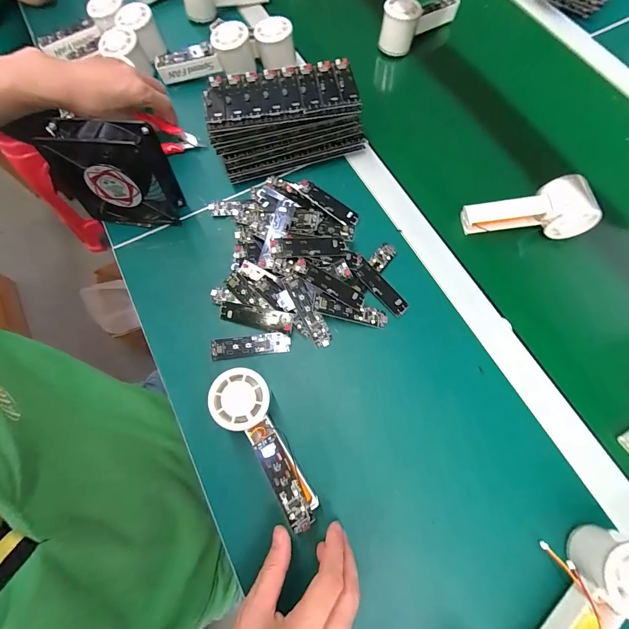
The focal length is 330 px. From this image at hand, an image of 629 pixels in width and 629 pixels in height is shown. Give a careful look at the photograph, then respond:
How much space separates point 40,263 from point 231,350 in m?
1.724

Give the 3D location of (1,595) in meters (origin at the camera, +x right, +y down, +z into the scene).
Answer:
(-0.193, 0.173, 0.205)

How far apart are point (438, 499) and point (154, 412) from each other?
1.236ft

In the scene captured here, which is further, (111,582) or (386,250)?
(386,250)

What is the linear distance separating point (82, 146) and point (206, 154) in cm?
17.7

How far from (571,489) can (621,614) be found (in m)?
0.094

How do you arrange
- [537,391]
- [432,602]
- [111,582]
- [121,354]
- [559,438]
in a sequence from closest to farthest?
[111,582], [432,602], [559,438], [537,391], [121,354]

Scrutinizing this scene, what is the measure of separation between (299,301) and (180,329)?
0.172 metres

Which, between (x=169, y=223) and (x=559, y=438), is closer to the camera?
(x=559, y=438)

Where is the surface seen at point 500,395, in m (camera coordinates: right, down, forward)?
(0.214, 0.093, 0.384)

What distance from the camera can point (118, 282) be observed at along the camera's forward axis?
96.5 centimetres

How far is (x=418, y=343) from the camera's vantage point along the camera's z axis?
0.404 m

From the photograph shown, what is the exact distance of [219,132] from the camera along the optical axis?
0.433 m

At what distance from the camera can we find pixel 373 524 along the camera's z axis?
14.65 inches

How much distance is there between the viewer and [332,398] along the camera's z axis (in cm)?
41.8

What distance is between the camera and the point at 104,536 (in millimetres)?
294

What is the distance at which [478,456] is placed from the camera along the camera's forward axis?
379 millimetres

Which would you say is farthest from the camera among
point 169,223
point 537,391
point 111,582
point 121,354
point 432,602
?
point 121,354

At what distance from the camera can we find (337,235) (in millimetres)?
409

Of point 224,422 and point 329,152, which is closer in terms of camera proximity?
point 224,422

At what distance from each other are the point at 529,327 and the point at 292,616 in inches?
19.10

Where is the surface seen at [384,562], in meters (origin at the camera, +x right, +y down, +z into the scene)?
(0.074, 0.261, 0.352)

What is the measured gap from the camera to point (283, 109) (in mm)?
430
